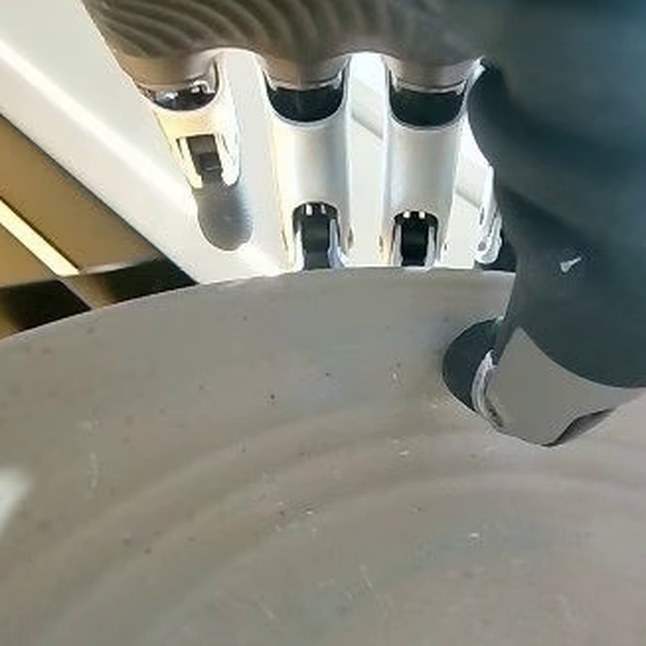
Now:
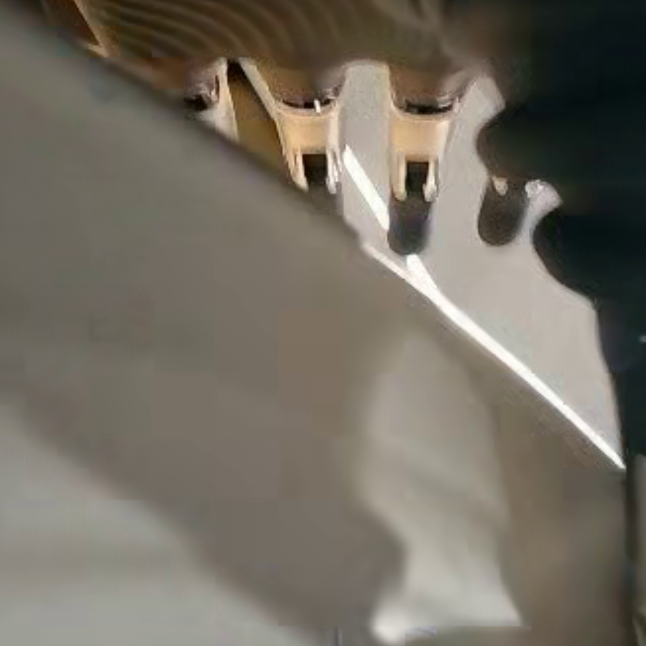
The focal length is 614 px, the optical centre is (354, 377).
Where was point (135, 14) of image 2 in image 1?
on the gripper
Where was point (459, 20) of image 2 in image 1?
on the gripper
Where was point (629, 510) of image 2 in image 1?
on the gripper
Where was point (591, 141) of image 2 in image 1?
on the gripper
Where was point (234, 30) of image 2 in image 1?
on the gripper
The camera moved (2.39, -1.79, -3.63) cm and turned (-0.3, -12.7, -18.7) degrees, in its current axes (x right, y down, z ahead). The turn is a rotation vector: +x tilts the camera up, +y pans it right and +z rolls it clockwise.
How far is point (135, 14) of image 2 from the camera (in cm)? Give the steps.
Match in image 1: it moves with the camera, so can't triangulate
Depth by eye ≈ 11.1 cm
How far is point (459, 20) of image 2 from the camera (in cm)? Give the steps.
Match in image 1: it moves with the camera, so can't triangulate
Depth by eye ≈ 8.5 cm
